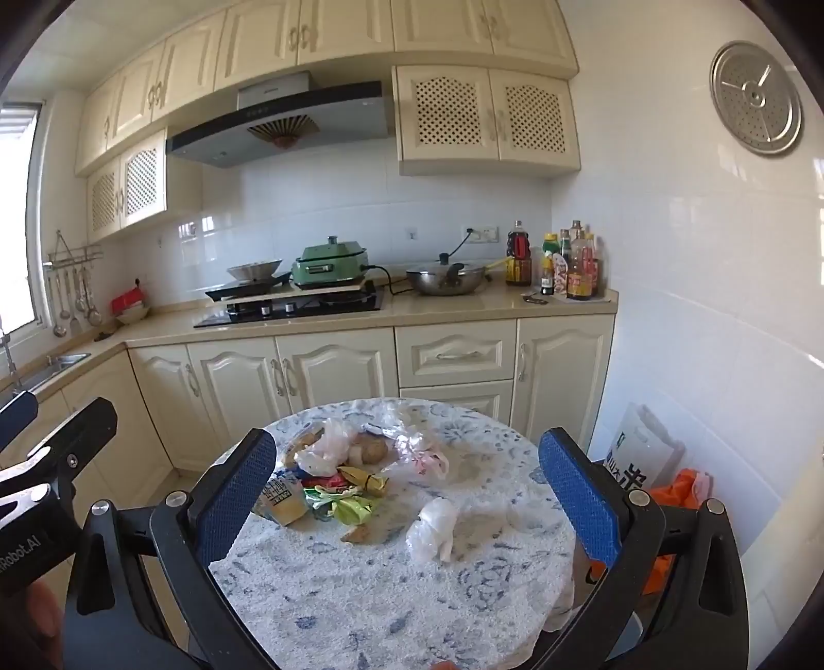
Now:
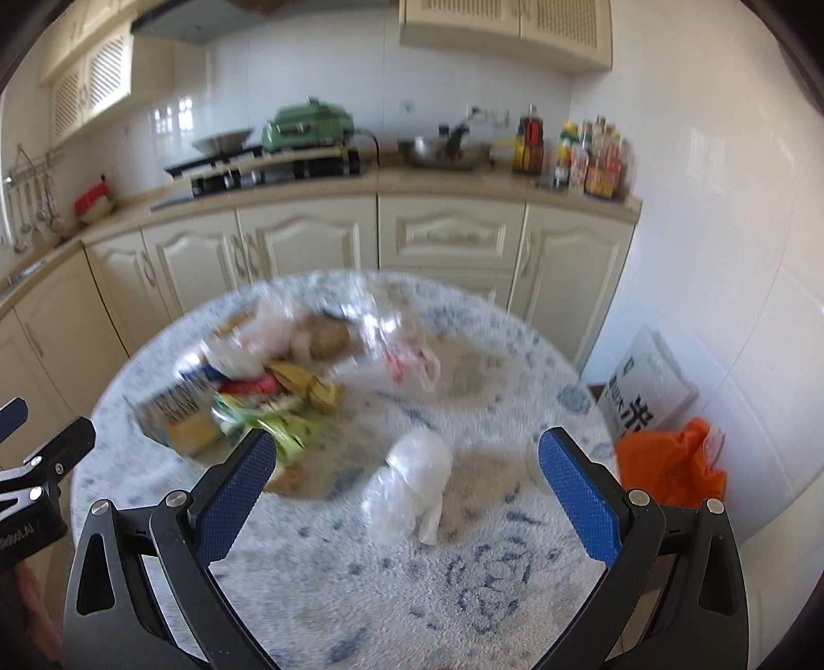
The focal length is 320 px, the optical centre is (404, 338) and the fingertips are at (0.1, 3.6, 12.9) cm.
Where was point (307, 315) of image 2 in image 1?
[356, 435]
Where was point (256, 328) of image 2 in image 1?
[325, 444]
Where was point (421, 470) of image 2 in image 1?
[439, 518]
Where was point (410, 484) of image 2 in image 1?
[433, 526]
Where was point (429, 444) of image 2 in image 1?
[444, 504]
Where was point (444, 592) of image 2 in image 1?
[457, 588]
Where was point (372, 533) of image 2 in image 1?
[412, 558]
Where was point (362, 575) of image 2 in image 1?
[407, 582]
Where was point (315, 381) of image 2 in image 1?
[370, 477]
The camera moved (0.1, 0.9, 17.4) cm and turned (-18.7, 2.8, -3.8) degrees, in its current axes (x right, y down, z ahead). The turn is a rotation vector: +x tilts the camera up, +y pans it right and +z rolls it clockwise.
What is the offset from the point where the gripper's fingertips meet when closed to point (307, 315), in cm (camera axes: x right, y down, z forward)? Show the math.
In image 1: (356, 435)
Lens distortion: small
Without the rotation = (356, 435) rotated by (18.7, -2.8, 3.8) degrees = (339, 324)
Parallax in x = 339 - 307 = 32 px
Pixels from centre = 339 - 404 = -65 px
Depth = (focal length * move right - pixels from centre * move ahead) / parallax = (320 * 0.1 - (-65) * 17.4) / 32 = (32 - (-1131)) / 32 = 1163 / 32 = 36.3 cm
Right of the camera: about -11.4 cm
Down from the camera: about -2.6 cm
From the fingertips = (right, down, depth) - fingertips = (-11.4, -2.6, 36.3) - (0.1, 3.6, 12.9) = (-11.5, -6.2, 23.4) cm
Would closing now pinch that exact spot? no
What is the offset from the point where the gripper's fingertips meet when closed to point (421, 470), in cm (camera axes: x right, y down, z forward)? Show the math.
In image 1: (439, 518)
Lens distortion: too large to triangulate
Depth: about 18.4 cm
Right of the camera: about 1.0 cm
Down from the camera: about 8.1 cm
From the fingertips = (right, down, depth) - fingertips = (1.0, 8.1, 18.4) - (0.1, 3.6, 12.9) = (0.9, 4.5, 5.5) cm
Would closing now pinch that exact spot? no
